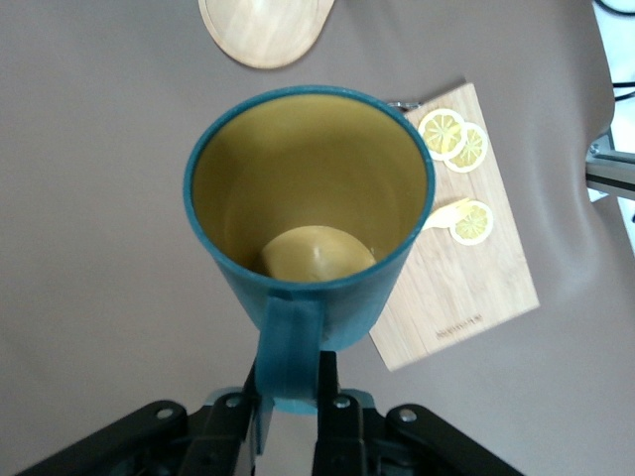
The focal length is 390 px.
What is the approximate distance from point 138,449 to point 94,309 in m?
0.494

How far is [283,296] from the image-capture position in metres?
0.111

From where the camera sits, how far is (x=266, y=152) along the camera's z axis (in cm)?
15.9

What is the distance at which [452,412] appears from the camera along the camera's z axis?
2.053 ft

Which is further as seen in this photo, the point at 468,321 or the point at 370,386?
the point at 370,386

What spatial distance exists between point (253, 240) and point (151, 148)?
0.329m

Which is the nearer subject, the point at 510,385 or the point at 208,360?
the point at 208,360

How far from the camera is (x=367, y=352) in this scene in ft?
1.879

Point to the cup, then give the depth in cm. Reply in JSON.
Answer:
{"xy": [310, 212], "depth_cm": 20.2}

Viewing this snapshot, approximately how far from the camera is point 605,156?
1.581 ft

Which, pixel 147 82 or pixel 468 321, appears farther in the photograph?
pixel 468 321

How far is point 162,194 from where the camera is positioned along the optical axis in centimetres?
47.3

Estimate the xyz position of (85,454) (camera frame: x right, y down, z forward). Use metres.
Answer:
(-0.056, 0.051, 0.092)

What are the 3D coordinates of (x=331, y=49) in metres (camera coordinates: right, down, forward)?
(0.013, -0.219, 0.434)

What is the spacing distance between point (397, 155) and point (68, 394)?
0.626 meters

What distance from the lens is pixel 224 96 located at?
44.1 centimetres

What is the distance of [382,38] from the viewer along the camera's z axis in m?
0.434

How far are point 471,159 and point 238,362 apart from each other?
424 mm
